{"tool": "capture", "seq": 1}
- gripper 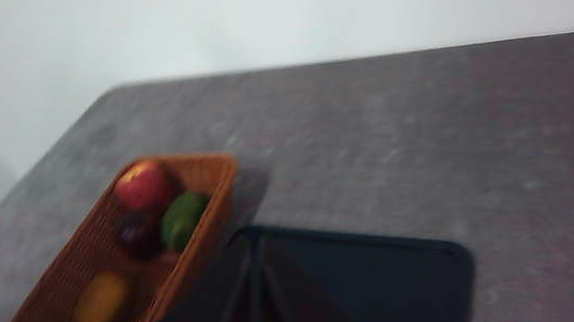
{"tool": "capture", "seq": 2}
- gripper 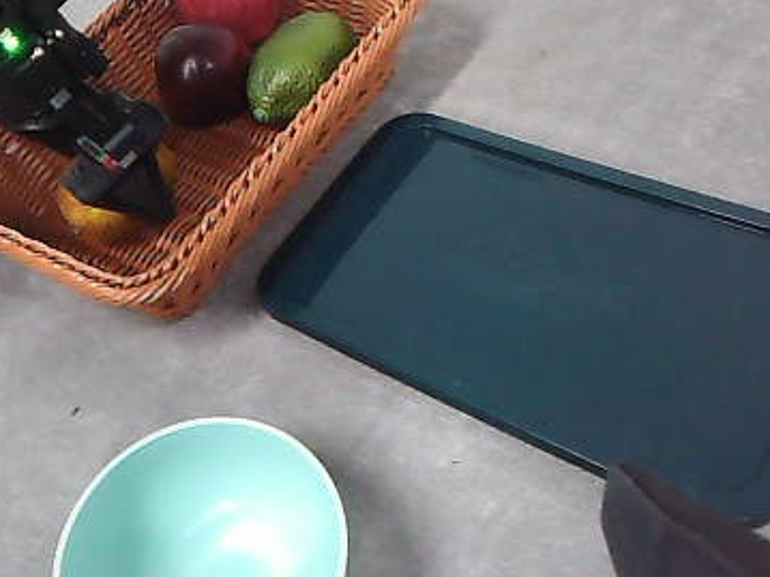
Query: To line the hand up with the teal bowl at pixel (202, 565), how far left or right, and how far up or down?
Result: 2.0 cm to the left and 20.8 cm down
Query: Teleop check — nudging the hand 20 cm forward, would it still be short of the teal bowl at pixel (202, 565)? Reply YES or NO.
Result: YES
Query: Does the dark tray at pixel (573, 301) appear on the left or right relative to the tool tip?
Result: right
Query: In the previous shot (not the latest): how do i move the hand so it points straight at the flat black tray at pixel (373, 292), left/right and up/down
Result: 11.6 cm to the right and 23.9 cm down
